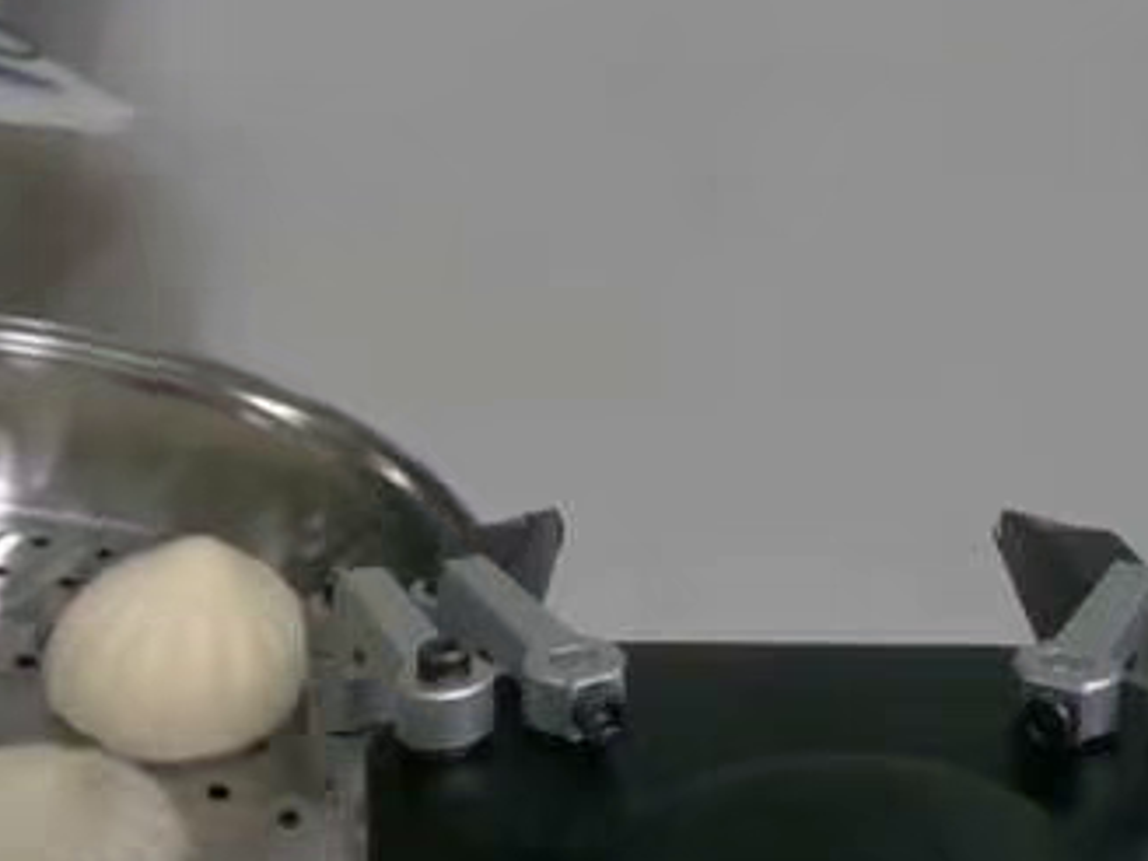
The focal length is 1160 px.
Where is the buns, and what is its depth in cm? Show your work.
Location: (173, 642)
Endpoints: (175, 540), (175, 761)
Apparent span = 761 - 540 = 221 px
Physical span ≈ 6.6 cm
Depth = focal length × physical span / apparent span = 1160 × 6.6 / 221 = 34.6 cm
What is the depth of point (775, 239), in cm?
57.9
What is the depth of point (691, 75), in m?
0.619
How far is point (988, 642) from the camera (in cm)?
49.2
